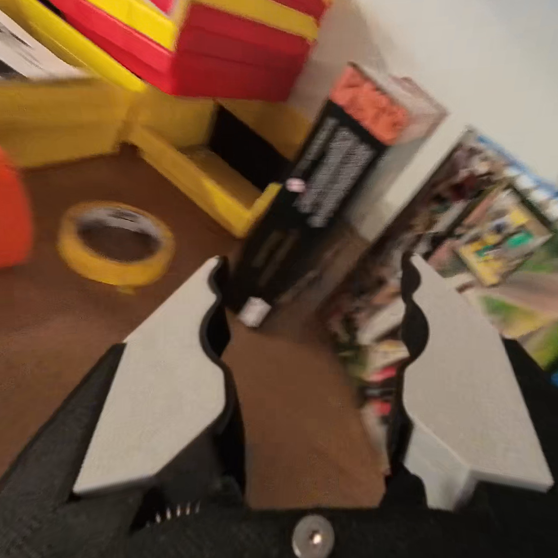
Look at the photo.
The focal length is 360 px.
Pixel column 491, row 468 lies at a distance from the shelf board at column 27, row 322 of about 341 millimeters.
Of pixel column 534, row 419 and the shelf board at column 27, row 322, the camera is closer to pixel column 534, row 419.
The range from the camera to pixel column 491, row 468 is 58 millimeters.
Taking depth into account, pixel column 314, row 224 and pixel column 534, row 419 are 256 millimeters apart.
The distance between the camera and pixel column 189, row 443 comes out to 68 millimeters.
